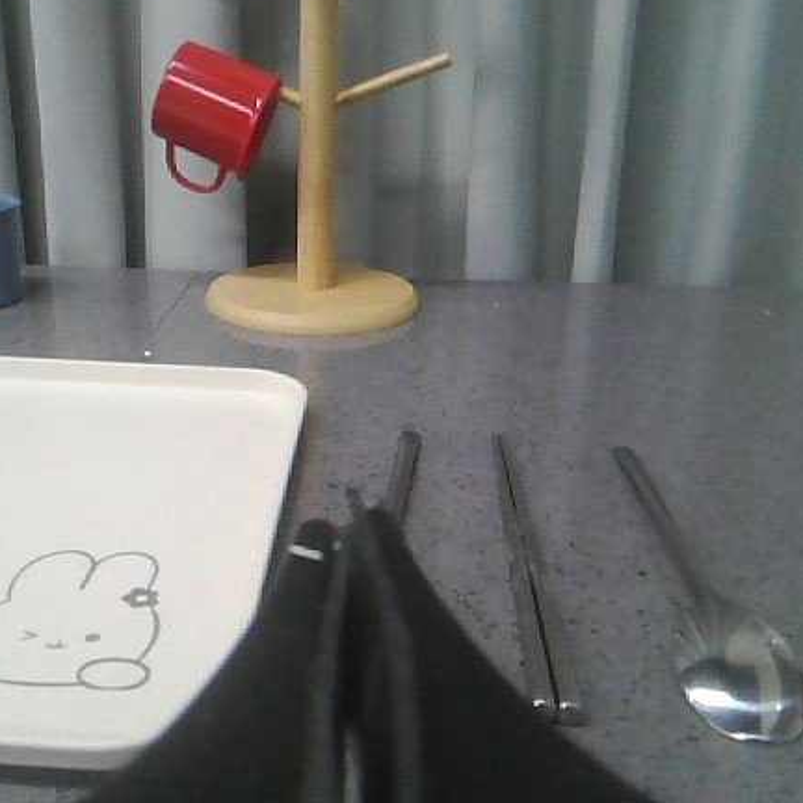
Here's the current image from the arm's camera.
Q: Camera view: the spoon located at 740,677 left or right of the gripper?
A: Right.
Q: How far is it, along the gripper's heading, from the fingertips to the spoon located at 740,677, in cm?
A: Approx. 12.2 cm.
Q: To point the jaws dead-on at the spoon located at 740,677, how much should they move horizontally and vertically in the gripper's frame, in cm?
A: 11.6 cm to the right and 11.8 cm down.
